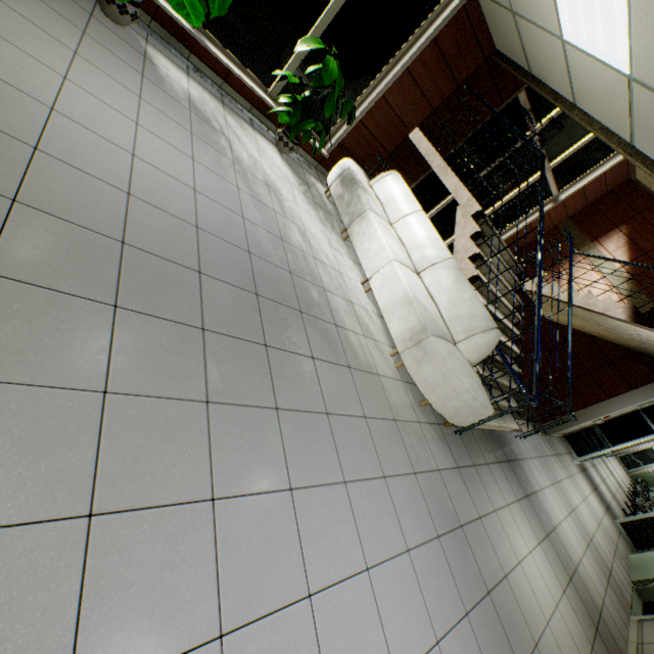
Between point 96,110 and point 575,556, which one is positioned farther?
point 575,556

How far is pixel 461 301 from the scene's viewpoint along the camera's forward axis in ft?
13.7

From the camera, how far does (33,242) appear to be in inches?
63.6

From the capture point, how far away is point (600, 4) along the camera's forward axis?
277 centimetres

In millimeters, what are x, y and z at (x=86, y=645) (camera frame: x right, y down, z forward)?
(-768, 1016, 1044)

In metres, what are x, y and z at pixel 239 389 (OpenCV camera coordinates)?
(-0.55, 0.39, 2.04)

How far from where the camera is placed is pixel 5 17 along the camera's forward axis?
234cm

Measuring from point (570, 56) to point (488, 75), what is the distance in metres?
2.38

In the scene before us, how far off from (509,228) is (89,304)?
10400 millimetres

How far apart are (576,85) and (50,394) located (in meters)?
5.79

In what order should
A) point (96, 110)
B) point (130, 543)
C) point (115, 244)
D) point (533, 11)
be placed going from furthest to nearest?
point (533, 11) → point (96, 110) → point (115, 244) → point (130, 543)

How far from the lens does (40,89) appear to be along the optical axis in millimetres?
2203

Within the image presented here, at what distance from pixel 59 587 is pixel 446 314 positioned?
4097 millimetres

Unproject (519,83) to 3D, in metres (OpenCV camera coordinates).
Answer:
(3.46, -4.37, 5.87)

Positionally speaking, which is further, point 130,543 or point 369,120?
point 369,120

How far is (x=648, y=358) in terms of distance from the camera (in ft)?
24.8

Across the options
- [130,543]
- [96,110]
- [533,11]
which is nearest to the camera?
[130,543]

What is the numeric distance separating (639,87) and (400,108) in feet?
11.6

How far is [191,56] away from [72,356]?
4873 mm

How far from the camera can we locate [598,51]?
3182mm

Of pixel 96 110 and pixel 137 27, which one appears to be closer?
pixel 96 110

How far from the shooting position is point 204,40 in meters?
4.36

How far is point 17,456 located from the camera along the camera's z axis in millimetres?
1165
